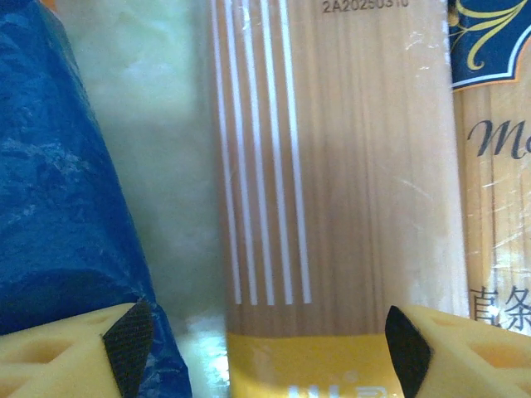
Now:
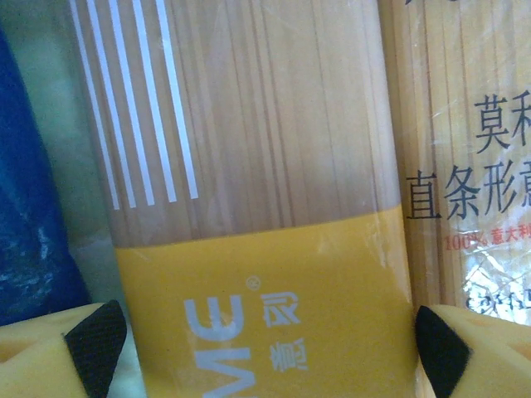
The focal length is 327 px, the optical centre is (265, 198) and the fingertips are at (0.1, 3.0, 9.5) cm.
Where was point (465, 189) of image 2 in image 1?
[522, 306]
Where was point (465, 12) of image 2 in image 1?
[526, 169]
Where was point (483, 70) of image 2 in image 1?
out of view
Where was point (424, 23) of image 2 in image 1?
[492, 174]
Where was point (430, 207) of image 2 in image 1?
[491, 317]
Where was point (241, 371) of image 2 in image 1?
out of view
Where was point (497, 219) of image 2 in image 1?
out of view
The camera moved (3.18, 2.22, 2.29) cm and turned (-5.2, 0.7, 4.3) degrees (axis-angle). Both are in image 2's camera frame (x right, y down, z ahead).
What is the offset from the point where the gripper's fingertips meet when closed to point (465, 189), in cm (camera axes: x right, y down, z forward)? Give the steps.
Same point in image 1: (522, 306)
Lens distortion: small
With the camera's turn undone = (522, 306) rotated by (5.2, -0.7, -4.3) degrees = (516, 255)
Shift in y = 255 - 189 = 66 px
Pixels from centre = 255 - 198 = 57 px
Depth = (focal length * move down - pixels from centre * move ahead) / shift = (327 * 2.22 - 57 * 2.29) / 66 = (725.94 - 130.53) / 66 = 595.41 / 66 = 9.0 cm
Right of the camera = (x - centre x) * depth / focal length = (465 - 265) * 9.0 / 327 = 5.5 cm
Down from the camera = (y - centre y) * depth / focal length = (189 - 198) * 9.0 / 327 = -0.2 cm
From the fingertips = (right, down, depth) - fingertips = (5.5, -0.2, 9.0) - (0.1, 3.0, 9.5) = (5.4, -3.2, -0.5) cm
Would the fingertips close on that exact spot? no
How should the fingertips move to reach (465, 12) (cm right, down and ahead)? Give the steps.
Same point in image 1: (526, 169)
Lens distortion: small
With the camera's turn undone = (526, 169) rotated by (5.2, -0.7, -4.3) degrees = (519, 120)
Shift in y = 120 - 12 = 108 px
Pixels from centre = 120 - 198 = -78 px
Depth = (focal length * move down - pixels from centre * move ahead) / shift = (327 * 2.22 - (-78) * 2.29) / 108 = (725.94 - (-178.62)) / 108 = 904.56 / 108 = 8.4 cm
Right of the camera = (x - centre x) * depth / focal length = (465 - 265) * 8.4 / 327 = 5.1 cm
Down from the camera = (y - centre y) * depth / focal length = (12 - 198) * 8.4 / 327 = -4.8 cm
From the fingertips = (right, down, depth) - fingertips = (5.1, -4.8, 8.4) - (0.1, 3.0, 9.5) = (5.0, -7.8, -1.1) cm
Would the fingertips close on that exact spot? no
